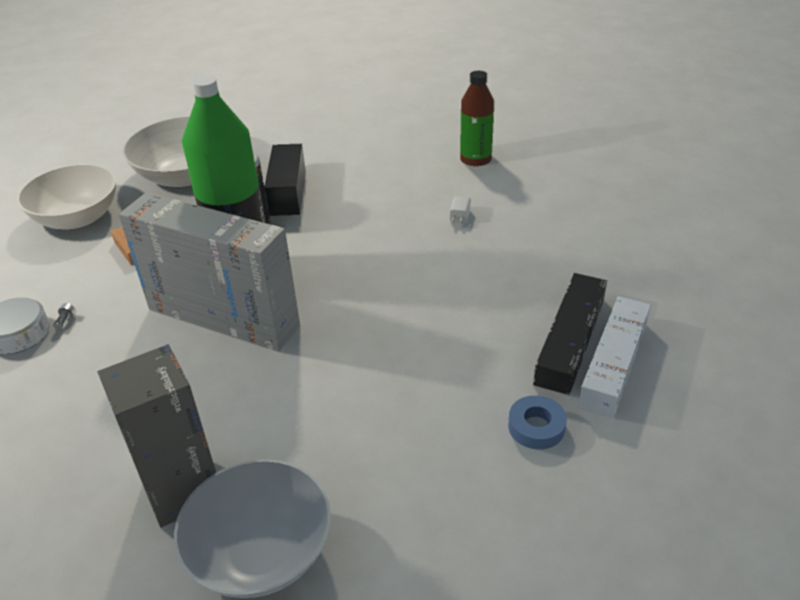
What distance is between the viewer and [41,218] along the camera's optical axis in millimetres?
1229

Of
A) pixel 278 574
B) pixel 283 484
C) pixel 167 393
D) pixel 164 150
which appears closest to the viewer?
pixel 167 393

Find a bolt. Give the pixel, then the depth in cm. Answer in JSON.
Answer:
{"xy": [64, 315], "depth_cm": 110.0}

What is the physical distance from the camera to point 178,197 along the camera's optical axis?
134.8 cm

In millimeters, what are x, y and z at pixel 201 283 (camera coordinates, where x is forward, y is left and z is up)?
(1032, 260, 22)

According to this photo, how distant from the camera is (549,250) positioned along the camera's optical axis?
1.201 metres

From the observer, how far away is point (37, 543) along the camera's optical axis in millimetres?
842

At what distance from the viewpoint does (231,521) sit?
846 mm

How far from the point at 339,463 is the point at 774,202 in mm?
844

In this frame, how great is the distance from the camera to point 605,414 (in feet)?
3.110

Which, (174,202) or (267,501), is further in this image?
(174,202)

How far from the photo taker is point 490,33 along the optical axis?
1.835 meters

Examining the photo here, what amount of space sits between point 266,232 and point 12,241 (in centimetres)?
54.1

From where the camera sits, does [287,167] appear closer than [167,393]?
No

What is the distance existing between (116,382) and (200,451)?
0.115 m

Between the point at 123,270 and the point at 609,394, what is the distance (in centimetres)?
73.7

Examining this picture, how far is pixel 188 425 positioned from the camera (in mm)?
786

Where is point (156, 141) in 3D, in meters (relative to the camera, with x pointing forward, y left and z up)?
(1.428, 0.441, 0.287)

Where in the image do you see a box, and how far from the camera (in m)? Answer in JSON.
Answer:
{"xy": [213, 269], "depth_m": 1.003}
